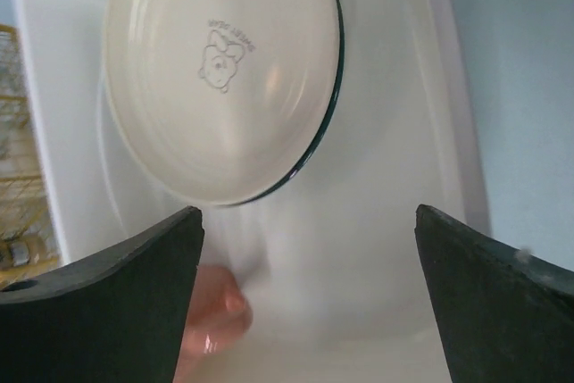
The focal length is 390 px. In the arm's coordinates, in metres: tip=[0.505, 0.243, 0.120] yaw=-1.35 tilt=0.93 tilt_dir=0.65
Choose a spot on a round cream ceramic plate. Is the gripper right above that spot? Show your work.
Round cream ceramic plate: pixel (224, 71)
Going straight down, the gripper lands at: (388, 189)
Gap right in the image ~ -0.118 m
Gap up in the image ~ 0.079 m
Image right, in the arm's axes = (cos(yaw), sin(yaw)) = (cos(-1.35), sin(-1.35)) = (0.219, -0.976)
Image up, in the arm's axes = (-sin(yaw), cos(yaw)) = (0.976, 0.219)
Move = gap right * image right + gap up * image up = -0.118 * (0.219, -0.976) + 0.079 * (0.976, 0.219) = (0.051, 0.132) m
Target = tip + move = (0.505, 0.243) + (0.051, 0.132) = (0.556, 0.375) m
Distance to move = sqrt(0.051**2 + 0.132**2) = 0.142 m
Lined up (within 0.02 m)? 0.142 >= 0.02, so no
